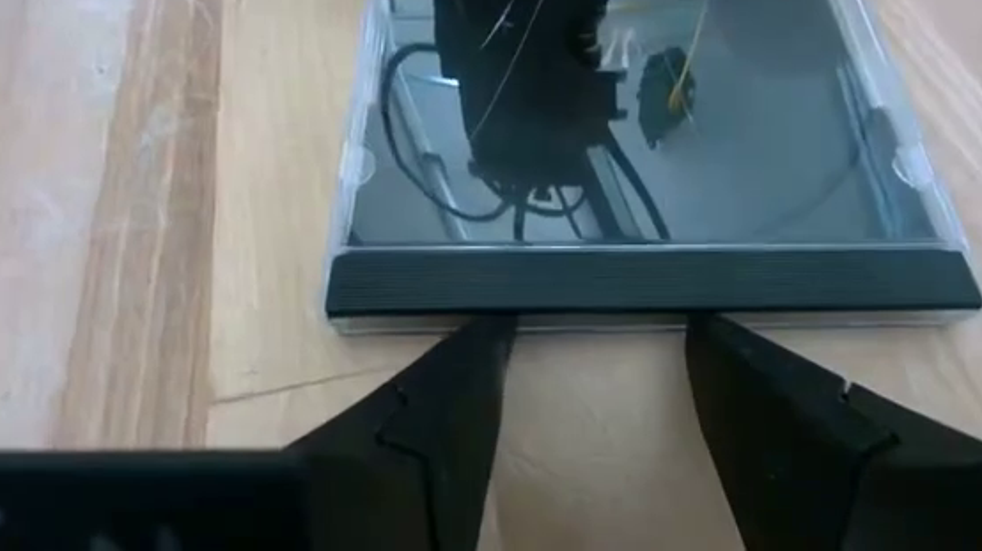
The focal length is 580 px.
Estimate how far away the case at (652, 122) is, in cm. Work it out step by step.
True size ≈ 13.5 cm
Endpoints: (348, 122), (915, 122)
Apparent size = 915 - 348 = 567 px
Distance from the camera = focal length * true size / apparent size = 580 * 13.5 / 567 = 13.8 cm
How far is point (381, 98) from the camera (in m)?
0.135
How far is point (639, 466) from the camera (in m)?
0.099
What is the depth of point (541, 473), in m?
0.098
